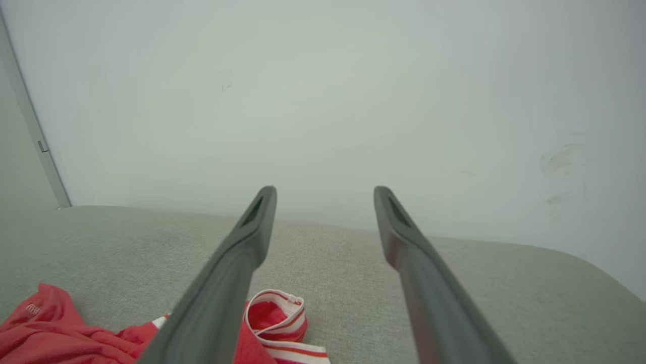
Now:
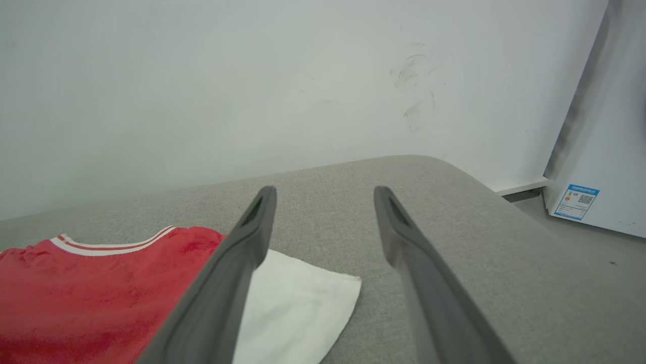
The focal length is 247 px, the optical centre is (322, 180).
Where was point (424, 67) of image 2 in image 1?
[580, 157]
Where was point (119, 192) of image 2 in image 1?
hidden
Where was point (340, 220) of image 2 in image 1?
[495, 309]
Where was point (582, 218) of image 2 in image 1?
out of view
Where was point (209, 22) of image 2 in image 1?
[376, 92]
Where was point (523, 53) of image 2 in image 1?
out of view
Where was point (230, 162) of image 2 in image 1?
[355, 208]
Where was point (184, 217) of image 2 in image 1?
[336, 258]
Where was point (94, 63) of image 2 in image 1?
[279, 110]
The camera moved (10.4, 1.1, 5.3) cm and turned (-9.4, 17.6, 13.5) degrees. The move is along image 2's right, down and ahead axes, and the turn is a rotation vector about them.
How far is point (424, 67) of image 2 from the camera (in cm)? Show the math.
Match in image 1: (580, 157)
Lens distortion: too large to triangulate
Depth by eye ≈ 54.8 cm
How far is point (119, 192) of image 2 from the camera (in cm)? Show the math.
Match in image 1: hidden, so can't triangulate
Depth by eye ≈ 54.0 cm
